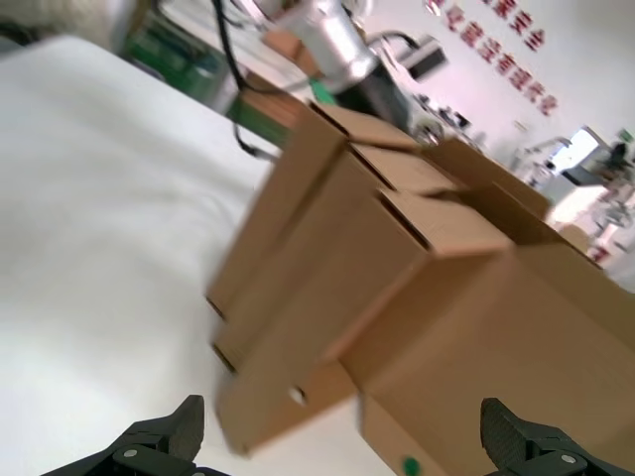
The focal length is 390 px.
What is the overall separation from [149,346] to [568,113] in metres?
6.220

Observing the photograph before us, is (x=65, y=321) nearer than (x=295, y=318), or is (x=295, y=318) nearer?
(x=295, y=318)

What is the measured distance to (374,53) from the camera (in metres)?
0.446

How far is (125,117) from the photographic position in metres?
0.593

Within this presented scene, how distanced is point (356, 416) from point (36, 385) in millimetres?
305

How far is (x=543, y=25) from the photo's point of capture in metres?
4.746

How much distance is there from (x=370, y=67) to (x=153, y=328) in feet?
1.181

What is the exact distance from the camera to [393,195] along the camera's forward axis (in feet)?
0.804

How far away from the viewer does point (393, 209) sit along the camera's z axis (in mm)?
235

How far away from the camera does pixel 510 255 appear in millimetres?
382

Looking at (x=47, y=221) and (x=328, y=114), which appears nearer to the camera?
(x=328, y=114)

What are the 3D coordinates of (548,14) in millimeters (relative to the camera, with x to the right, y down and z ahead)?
(2796, -2769, 4700)

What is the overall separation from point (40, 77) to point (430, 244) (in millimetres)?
595

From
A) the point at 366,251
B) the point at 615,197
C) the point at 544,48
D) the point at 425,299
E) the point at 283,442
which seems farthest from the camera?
the point at 544,48

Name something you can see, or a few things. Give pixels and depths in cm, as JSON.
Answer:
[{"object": "paper box", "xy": [516, 318], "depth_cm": 38.6}]

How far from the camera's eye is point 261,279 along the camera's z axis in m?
0.343

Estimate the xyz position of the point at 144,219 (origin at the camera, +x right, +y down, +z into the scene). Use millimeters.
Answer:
(-207, -25, 458)

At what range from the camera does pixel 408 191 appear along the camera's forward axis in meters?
0.273
